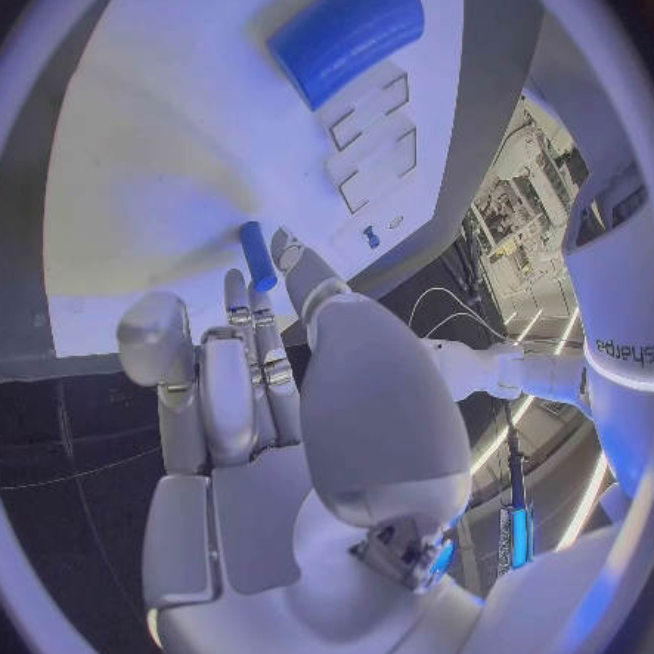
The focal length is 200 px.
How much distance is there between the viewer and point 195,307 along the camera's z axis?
0.18 m

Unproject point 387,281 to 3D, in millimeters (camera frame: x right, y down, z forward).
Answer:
(174, -104, 546)

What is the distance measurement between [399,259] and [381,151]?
33.2 centimetres

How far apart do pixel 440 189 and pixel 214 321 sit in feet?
1.13

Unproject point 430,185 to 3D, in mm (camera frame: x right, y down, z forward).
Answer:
(136, -146, 212)

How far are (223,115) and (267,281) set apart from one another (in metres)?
0.08

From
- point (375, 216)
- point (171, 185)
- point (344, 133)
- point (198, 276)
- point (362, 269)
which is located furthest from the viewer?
point (362, 269)

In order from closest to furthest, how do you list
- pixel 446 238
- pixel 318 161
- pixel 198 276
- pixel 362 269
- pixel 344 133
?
pixel 344 133 → pixel 318 161 → pixel 198 276 → pixel 362 269 → pixel 446 238

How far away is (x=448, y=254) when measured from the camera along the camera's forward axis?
2.267ft

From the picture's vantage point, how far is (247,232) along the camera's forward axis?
121mm

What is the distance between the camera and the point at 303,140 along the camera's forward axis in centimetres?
10.1

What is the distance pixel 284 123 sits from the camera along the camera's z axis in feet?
0.28

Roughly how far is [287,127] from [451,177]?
9.95 inches

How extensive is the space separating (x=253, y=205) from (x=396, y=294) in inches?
27.33

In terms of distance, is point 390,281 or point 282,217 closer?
point 282,217

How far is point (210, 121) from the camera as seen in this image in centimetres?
6.4

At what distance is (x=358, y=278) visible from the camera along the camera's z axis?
378 mm

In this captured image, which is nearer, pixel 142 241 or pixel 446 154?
pixel 142 241

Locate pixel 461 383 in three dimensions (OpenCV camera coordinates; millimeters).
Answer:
(293, 97, 370)

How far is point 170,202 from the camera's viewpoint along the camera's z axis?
8.3 cm

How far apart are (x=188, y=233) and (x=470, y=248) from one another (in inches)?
32.31

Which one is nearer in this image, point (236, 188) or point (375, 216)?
point (236, 188)

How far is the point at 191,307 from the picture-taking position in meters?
0.17
